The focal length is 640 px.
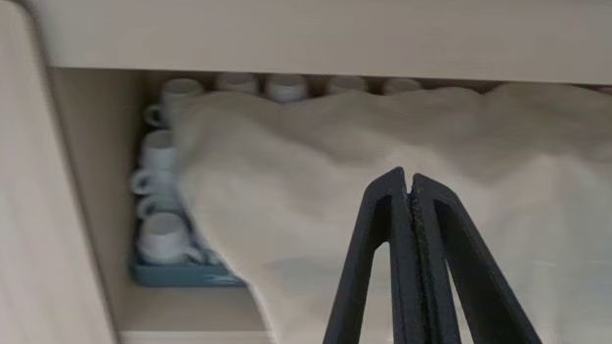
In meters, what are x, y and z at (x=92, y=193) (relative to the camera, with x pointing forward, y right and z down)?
(0.758, -0.243, 0.027)

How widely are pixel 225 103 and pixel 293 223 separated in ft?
0.651

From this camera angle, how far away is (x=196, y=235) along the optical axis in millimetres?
922

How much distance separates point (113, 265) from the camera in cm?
83.8

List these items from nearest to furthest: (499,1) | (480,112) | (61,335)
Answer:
(499,1) < (61,335) < (480,112)

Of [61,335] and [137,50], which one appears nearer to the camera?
[137,50]

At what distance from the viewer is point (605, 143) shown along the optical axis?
88.2cm

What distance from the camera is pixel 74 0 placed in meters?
0.594

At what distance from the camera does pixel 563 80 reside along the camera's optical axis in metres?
0.640

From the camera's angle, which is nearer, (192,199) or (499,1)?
(499,1)

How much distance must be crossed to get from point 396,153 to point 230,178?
223 millimetres

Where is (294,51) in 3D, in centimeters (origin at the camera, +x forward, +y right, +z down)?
(62.2, -0.8, -11.4)

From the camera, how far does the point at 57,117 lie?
2.172 ft

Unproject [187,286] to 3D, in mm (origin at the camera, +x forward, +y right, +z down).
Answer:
(918, -166, 165)

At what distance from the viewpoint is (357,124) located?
887 mm

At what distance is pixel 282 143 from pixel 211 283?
0.744ft

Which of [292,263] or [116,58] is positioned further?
[292,263]

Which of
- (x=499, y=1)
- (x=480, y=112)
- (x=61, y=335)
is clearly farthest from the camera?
(x=480, y=112)

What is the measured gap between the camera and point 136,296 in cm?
90.4

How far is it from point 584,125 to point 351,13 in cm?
48.4

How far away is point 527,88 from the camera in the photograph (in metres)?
0.967

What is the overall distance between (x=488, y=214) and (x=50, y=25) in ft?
1.833

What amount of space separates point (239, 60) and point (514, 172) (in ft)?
1.359
